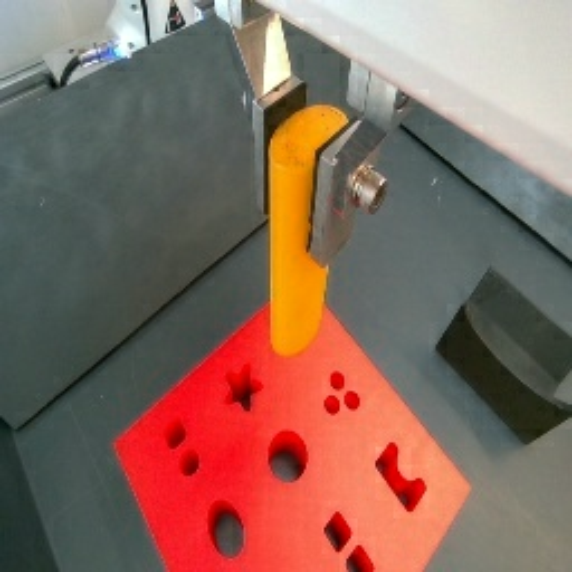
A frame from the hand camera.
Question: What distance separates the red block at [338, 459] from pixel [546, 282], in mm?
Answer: 374

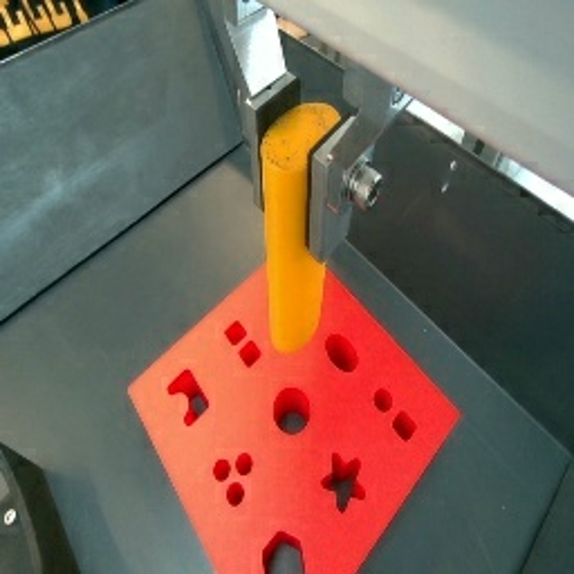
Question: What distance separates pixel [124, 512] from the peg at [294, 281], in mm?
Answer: 301

